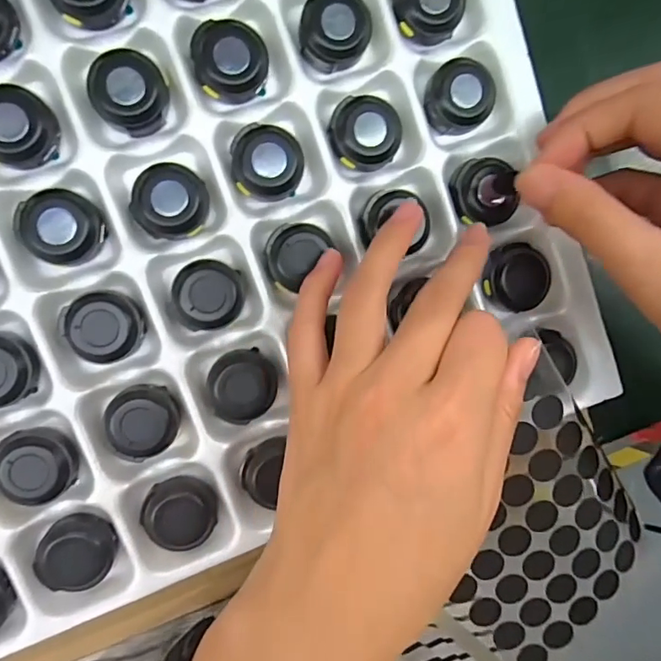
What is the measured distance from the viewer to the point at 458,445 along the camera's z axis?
15.7 centimetres

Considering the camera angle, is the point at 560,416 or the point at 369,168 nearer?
the point at 560,416

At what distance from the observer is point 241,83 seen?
208 mm

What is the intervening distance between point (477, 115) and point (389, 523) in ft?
0.574

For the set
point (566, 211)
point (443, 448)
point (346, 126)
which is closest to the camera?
point (443, 448)

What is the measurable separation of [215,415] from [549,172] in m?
0.167

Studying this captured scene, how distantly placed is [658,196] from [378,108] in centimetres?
12.0

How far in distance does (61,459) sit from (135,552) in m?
0.050

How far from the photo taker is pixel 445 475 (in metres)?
0.156

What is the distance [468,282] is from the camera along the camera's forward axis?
195 mm

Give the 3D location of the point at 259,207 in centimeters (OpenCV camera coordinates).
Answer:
(-3.1, -5.4, 22.2)

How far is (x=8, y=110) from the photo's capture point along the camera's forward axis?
0.192 metres

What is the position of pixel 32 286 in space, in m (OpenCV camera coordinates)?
(-0.119, -0.018, 0.202)

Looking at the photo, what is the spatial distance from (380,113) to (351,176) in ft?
0.093

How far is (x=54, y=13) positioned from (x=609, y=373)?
281 millimetres

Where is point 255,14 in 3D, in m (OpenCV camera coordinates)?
(-0.031, -0.131, 0.211)

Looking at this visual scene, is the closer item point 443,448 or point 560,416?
point 443,448

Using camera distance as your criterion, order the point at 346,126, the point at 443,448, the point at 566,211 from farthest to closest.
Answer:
the point at 346,126 > the point at 566,211 > the point at 443,448

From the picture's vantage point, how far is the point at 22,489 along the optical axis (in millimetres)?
203

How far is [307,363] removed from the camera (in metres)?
0.189

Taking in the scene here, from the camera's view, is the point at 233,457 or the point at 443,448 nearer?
the point at 443,448

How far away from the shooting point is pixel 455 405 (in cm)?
15.8

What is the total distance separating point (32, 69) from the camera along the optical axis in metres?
0.198
